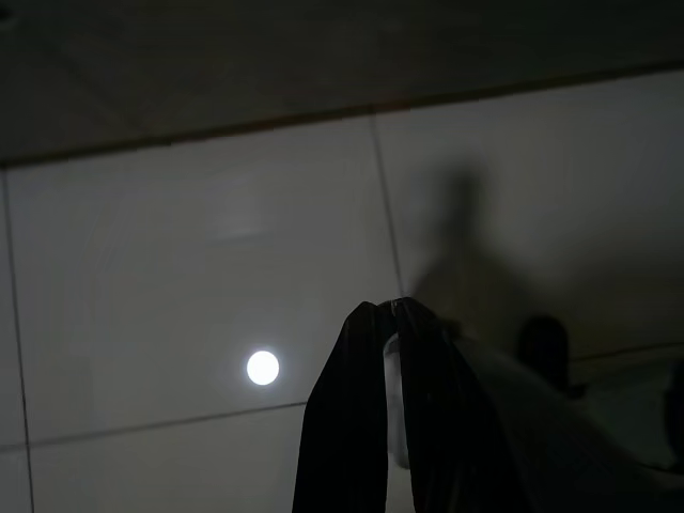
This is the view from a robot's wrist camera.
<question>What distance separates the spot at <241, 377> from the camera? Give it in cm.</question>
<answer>62.3 cm.</answer>
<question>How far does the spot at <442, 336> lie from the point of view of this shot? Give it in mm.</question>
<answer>85 mm.</answer>
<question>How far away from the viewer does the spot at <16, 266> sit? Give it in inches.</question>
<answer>24.8 in.</answer>
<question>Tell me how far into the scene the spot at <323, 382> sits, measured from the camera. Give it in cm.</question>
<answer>8.2 cm.</answer>
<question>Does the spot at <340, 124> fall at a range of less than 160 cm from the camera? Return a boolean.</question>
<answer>True</answer>
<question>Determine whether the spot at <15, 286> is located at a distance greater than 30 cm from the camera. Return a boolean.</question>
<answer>True</answer>
